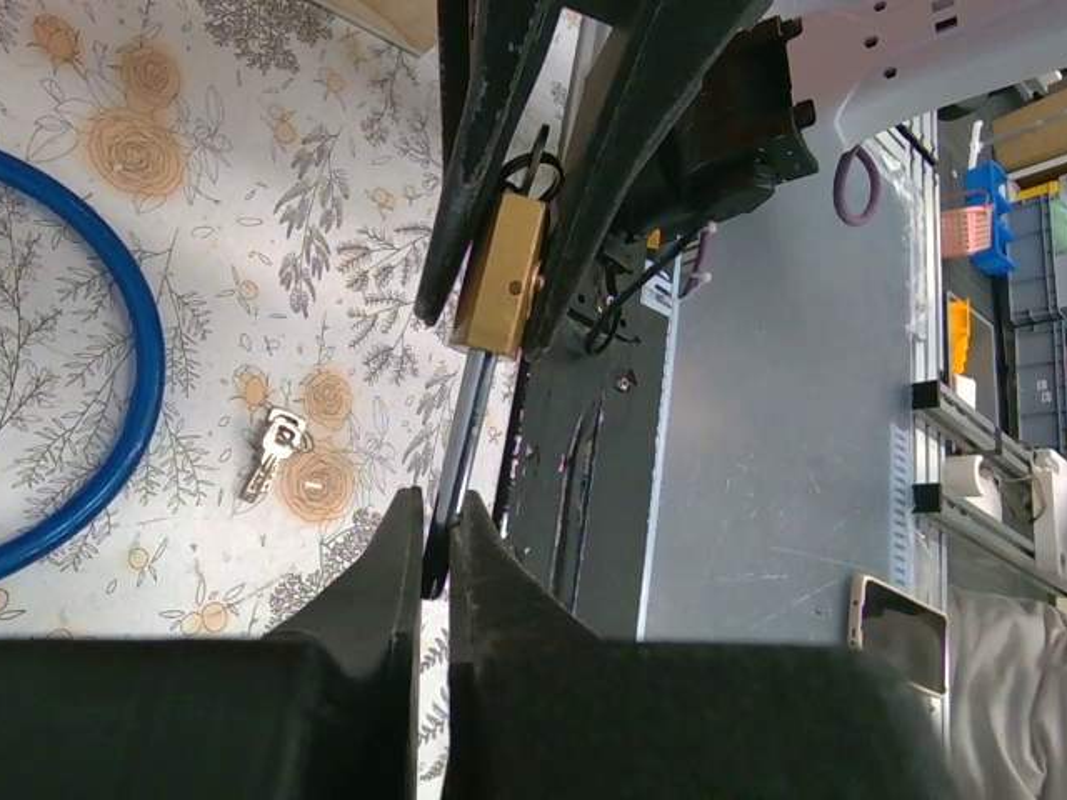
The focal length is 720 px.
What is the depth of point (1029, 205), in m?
2.896
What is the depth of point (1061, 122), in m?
2.866
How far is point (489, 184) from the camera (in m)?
0.119
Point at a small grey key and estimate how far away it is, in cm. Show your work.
Location: (287, 429)
Edge pixels: (267, 491), (294, 414)
Apparent size = √((294 − 267)² + (491 − 414)²) = 82 px
Real size ≈ 3.8 cm
Distance from the camera = focal length × real size ÷ apparent size = 720 × 3.8 ÷ 82 = 33.4 cm
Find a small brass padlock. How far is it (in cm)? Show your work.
Location: (502, 270)
Edge pixels: (482, 348), (524, 195)
Apparent size = √((524 − 482)² + (348 − 195)²) = 159 px
Real size ≈ 2.6 cm
Distance from the camera = focal length × real size ÷ apparent size = 720 × 2.6 ÷ 159 = 11.8 cm
